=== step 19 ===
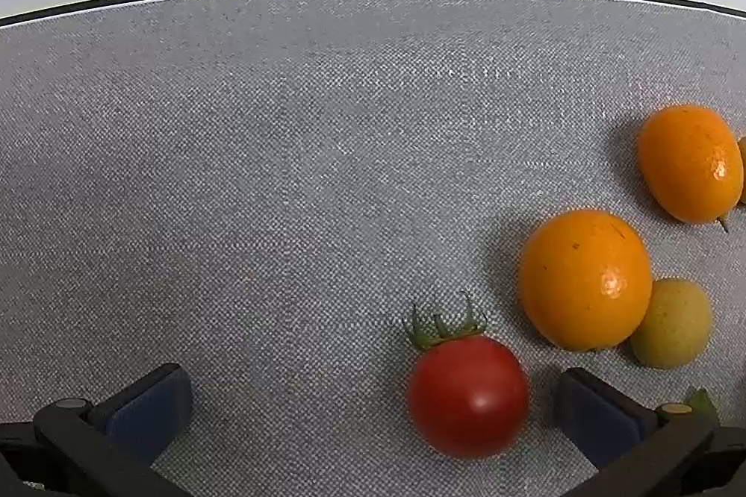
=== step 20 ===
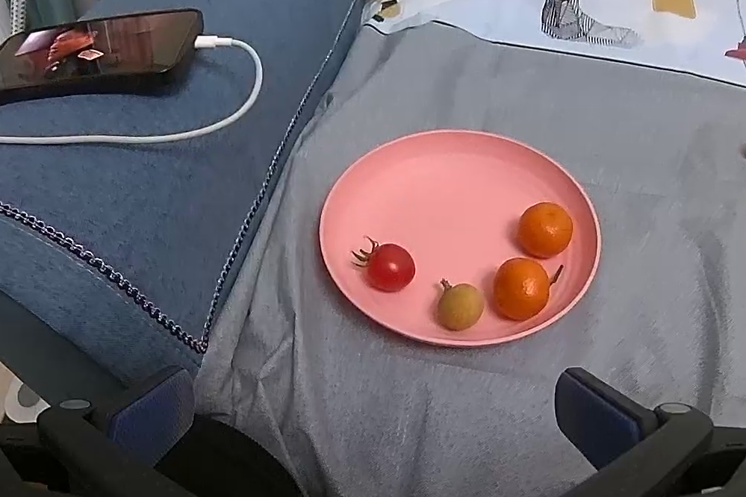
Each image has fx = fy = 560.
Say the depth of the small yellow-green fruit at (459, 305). Maybe 34.4cm.
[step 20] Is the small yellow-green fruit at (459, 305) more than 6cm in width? No
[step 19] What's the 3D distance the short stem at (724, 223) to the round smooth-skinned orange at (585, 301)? roughly 7.3cm
